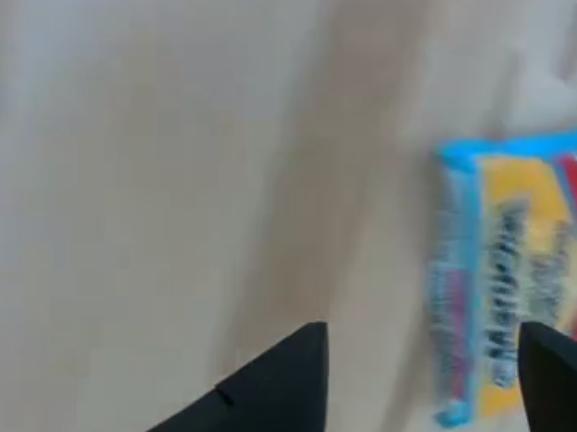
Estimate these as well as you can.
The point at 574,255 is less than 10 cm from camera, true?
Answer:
Nope
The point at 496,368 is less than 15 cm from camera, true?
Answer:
Nope
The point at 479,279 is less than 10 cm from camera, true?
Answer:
Nope
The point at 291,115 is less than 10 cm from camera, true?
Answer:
Nope
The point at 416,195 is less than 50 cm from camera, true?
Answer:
Yep
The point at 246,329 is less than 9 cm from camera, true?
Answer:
Nope
